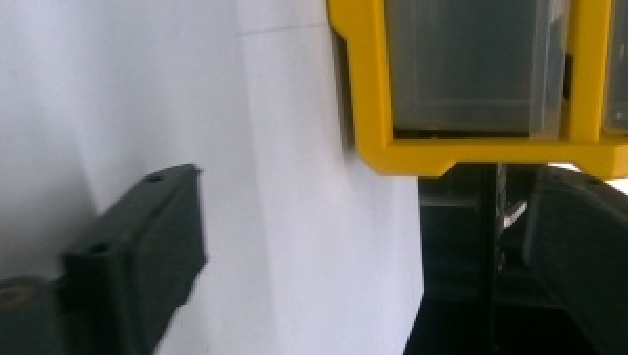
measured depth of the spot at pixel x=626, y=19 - 18 cm
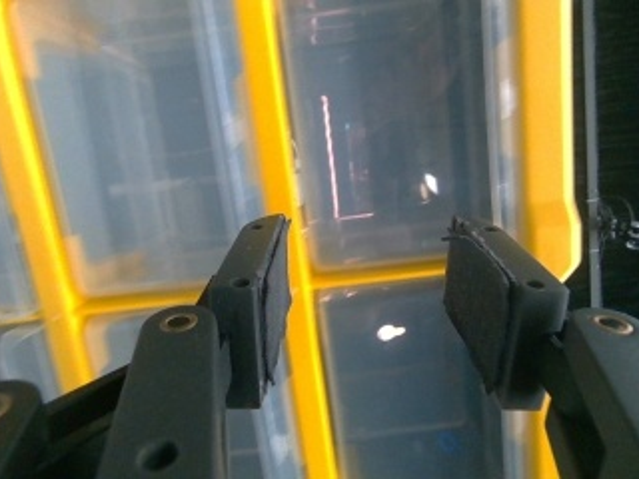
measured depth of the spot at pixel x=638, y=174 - 194 cm
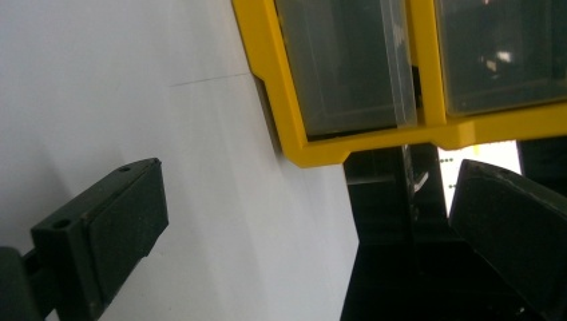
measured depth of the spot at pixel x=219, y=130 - 17 cm
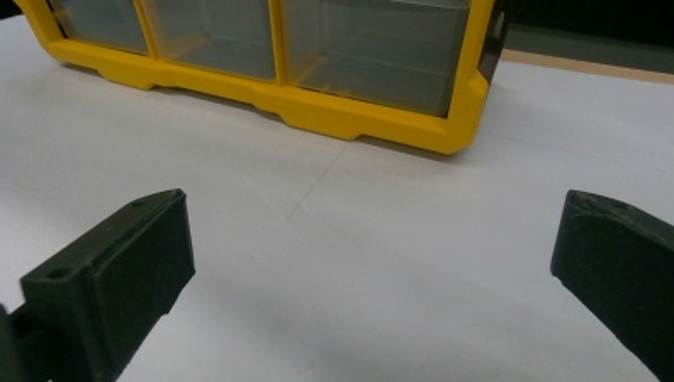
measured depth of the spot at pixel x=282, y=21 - 23 cm
